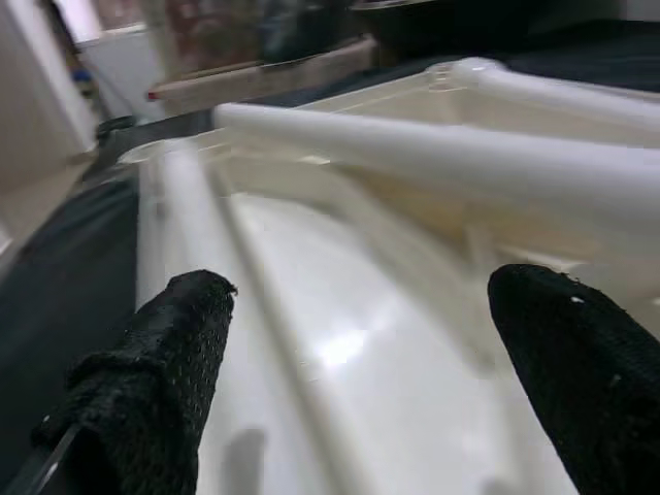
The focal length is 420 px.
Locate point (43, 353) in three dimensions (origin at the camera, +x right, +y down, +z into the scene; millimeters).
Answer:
(-155, 55, 224)

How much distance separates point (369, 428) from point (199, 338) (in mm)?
89

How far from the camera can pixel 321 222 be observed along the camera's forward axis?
0.276 meters

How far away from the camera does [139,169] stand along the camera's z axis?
1.230ft

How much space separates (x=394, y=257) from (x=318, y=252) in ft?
0.150

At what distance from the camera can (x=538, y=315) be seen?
82mm

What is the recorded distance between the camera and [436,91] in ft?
1.281

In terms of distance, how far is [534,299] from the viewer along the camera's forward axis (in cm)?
8.4

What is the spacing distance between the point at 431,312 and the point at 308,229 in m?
0.105

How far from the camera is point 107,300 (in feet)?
0.840

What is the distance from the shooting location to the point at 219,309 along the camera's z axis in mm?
92

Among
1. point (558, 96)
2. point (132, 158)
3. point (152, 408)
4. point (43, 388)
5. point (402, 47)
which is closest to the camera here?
point (152, 408)

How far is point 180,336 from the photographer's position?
0.073 metres

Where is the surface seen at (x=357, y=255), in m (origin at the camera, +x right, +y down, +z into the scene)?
(0.012, 0.004, 0.244)

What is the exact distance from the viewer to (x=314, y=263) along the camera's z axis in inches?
9.59

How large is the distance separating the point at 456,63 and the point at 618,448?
1.377ft

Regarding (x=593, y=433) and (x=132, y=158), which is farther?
(x=132, y=158)

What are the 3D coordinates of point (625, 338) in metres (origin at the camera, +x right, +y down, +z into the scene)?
(0.044, 0.014, 0.065)

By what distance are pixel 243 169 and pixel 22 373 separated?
195 mm

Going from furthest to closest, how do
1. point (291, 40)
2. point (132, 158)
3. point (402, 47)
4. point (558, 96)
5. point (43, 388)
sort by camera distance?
point (291, 40)
point (402, 47)
point (132, 158)
point (558, 96)
point (43, 388)

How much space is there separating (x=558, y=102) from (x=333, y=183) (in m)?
0.169

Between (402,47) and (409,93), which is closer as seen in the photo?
(409,93)

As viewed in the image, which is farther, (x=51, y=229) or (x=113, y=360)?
(x=51, y=229)
